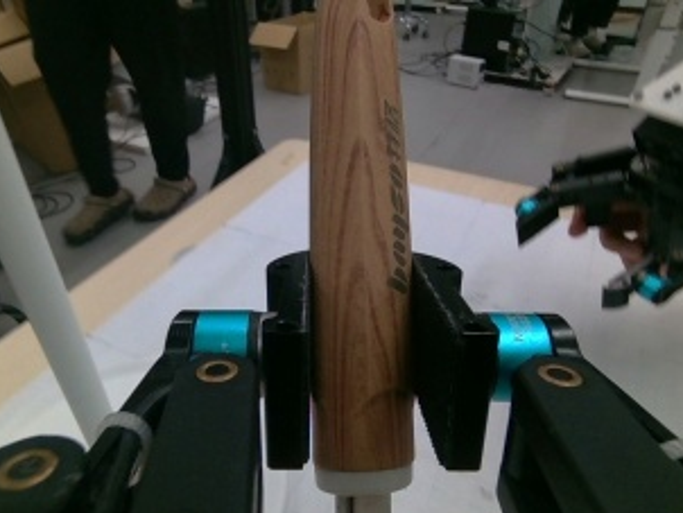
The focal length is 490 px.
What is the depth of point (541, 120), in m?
2.668
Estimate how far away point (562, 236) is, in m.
0.555
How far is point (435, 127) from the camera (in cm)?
256.8
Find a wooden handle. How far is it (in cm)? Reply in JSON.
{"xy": [360, 247], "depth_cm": 8.3}
